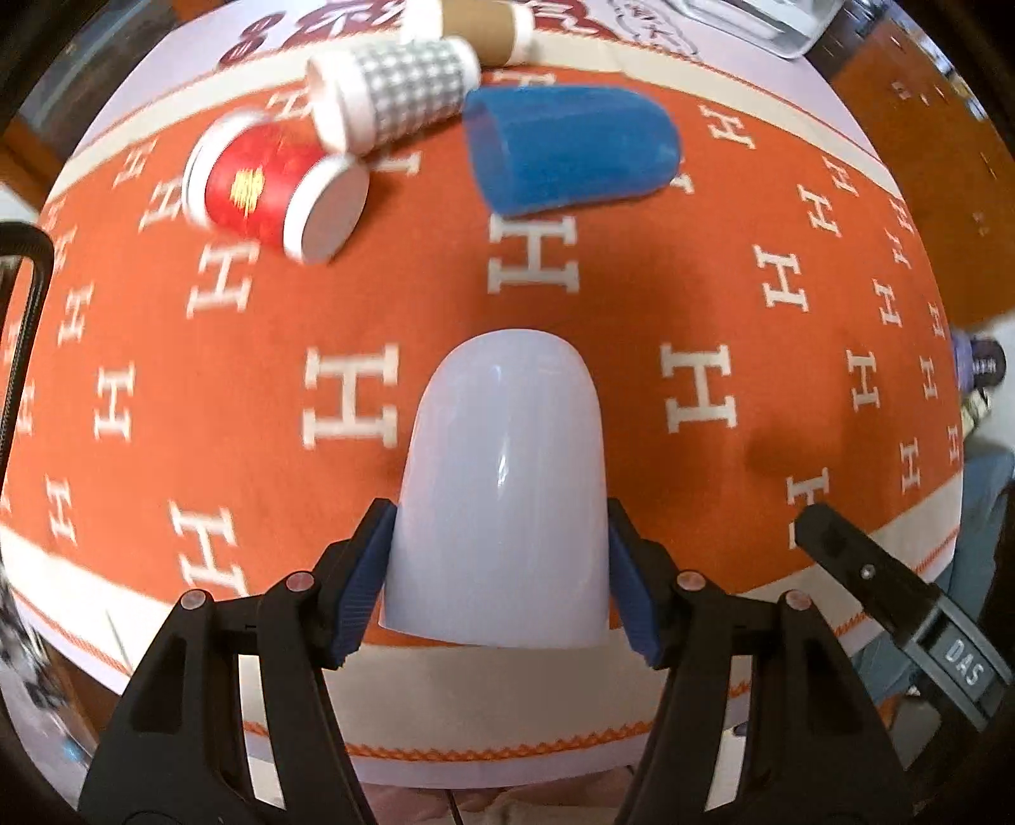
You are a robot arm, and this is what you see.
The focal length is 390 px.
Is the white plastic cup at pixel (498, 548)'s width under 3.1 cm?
No
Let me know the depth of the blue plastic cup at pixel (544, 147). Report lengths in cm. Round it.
14
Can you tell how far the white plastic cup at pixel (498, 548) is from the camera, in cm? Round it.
9
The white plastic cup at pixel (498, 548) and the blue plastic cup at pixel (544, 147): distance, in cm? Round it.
16
